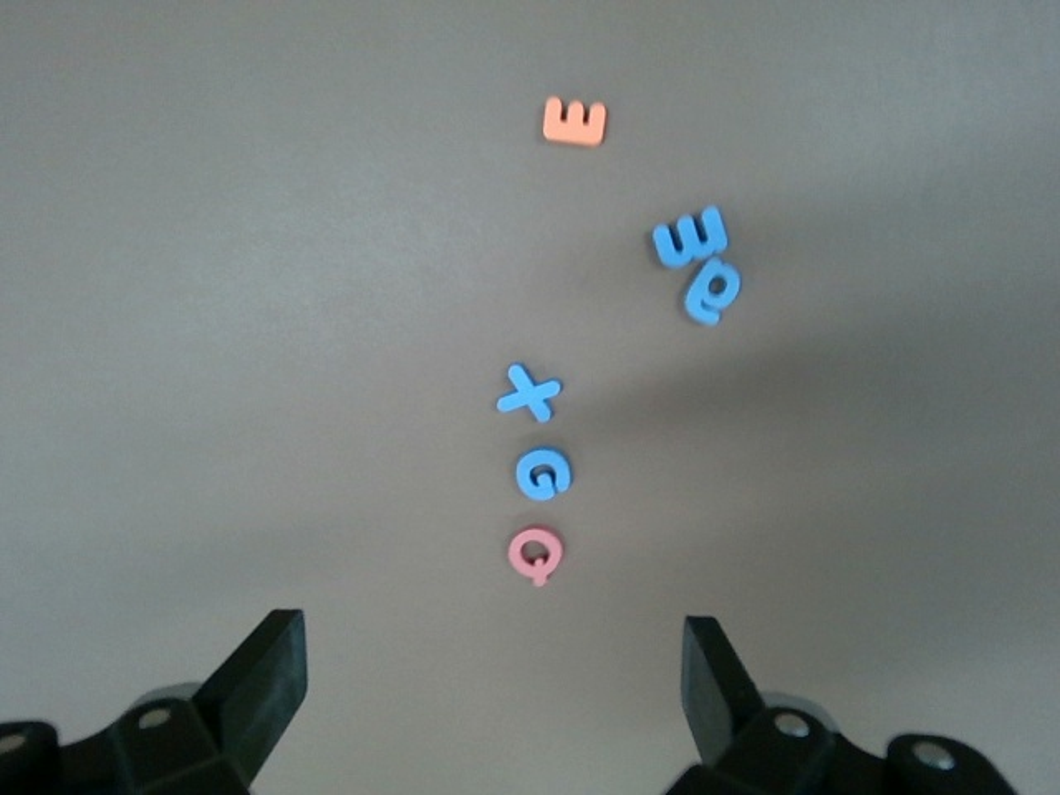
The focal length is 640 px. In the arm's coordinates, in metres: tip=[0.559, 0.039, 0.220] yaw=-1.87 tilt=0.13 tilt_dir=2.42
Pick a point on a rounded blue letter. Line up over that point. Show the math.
Rounded blue letter: at (716, 290)
Spot straight below the gripper: (538, 431)
Gap right in the picture ≈ 0.101 m
Gap up in the picture ≈ 0.082 m
Picture right, in the arm's axes = (cos(yaw), sin(yaw)) = (cos(-1.87), sin(-1.87)) = (-0.295, -0.956)
Picture up, in the arm's axes = (-sin(yaw), cos(yaw)) = (0.956, -0.295)
Move = gap right × picture right + gap up × picture up = 0.101 × (-0.295, -0.956) + 0.082 × (0.956, -0.295) = (0.049, -0.121) m
Target = tip + move = (0.559, 0.039) + (0.049, -0.121) = (0.608, -0.082) m
Distance to move = √(0.049² + (-0.121)²) = 0.131 m
Lined up already (within 0.02 m)? 0.131 ≥ 0.02, so no
